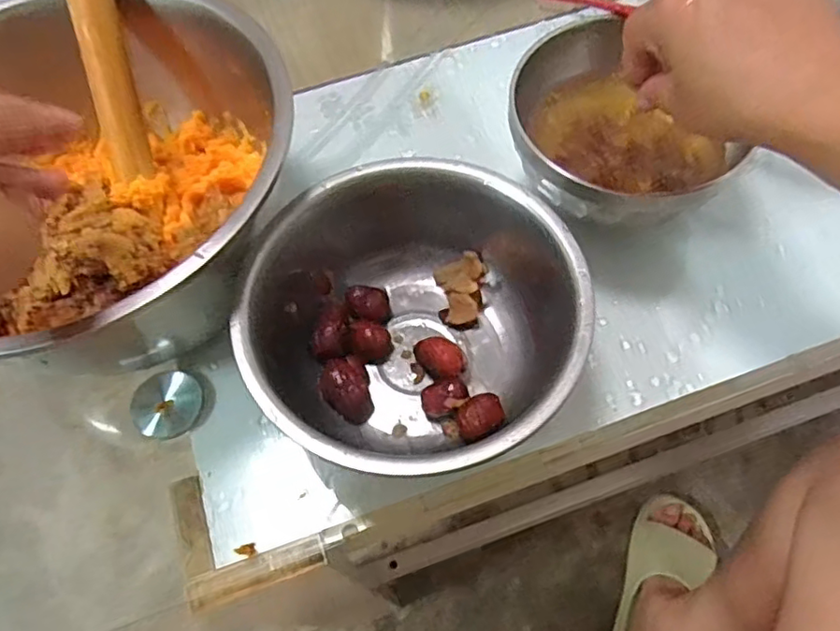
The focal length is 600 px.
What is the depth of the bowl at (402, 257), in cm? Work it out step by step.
Endpoints: (228, 324), (594, 324)
Real size ≈ 21.1 cm
Apparent size = 594 - 228 = 366 px
Depth = focal length · real size / apparent size = 600 · 21.1 / 366 = 34.6 cm
